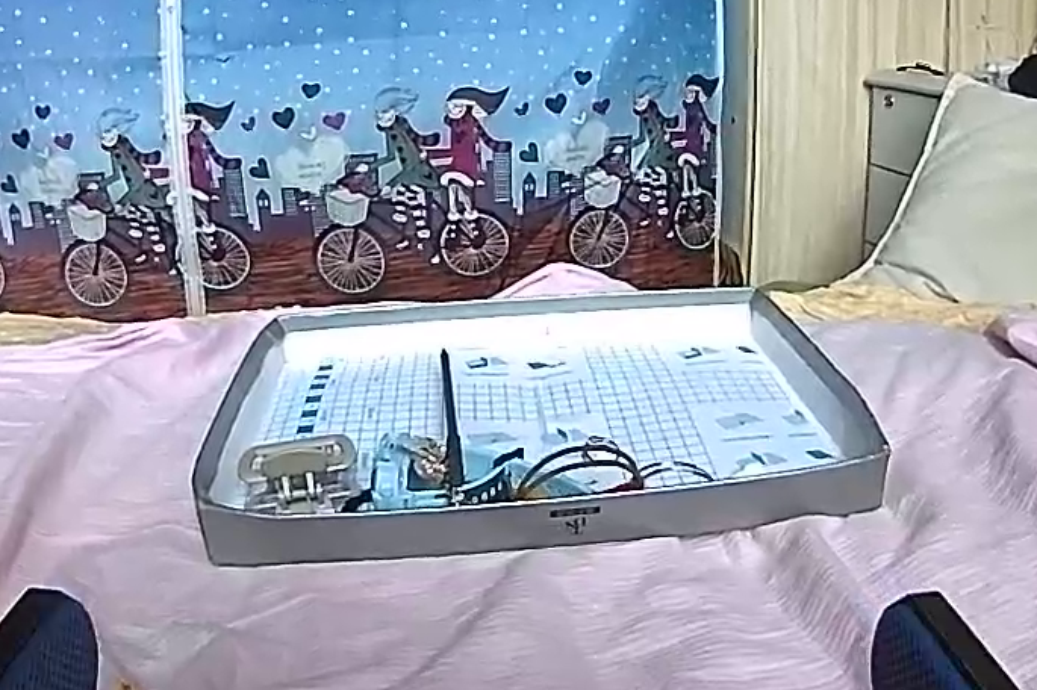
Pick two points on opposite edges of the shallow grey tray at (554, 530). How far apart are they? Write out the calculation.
Physical span ≈ 37.5 cm
Opposite edges: (200, 446), (863, 399)
Apparent span = √((863 − 200)² + (446 − 399)²) = 665 px
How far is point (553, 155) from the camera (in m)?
1.27
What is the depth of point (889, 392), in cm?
55.7
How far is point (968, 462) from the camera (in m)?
0.46
